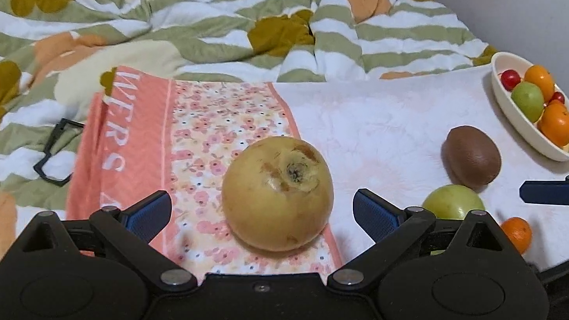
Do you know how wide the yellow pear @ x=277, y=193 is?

About 6.7 cm.

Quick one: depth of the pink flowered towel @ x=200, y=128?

Maybe 25.2 cm.

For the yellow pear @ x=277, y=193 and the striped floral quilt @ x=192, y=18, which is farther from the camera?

the striped floral quilt

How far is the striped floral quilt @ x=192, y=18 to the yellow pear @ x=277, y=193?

About 64.9 cm apart.

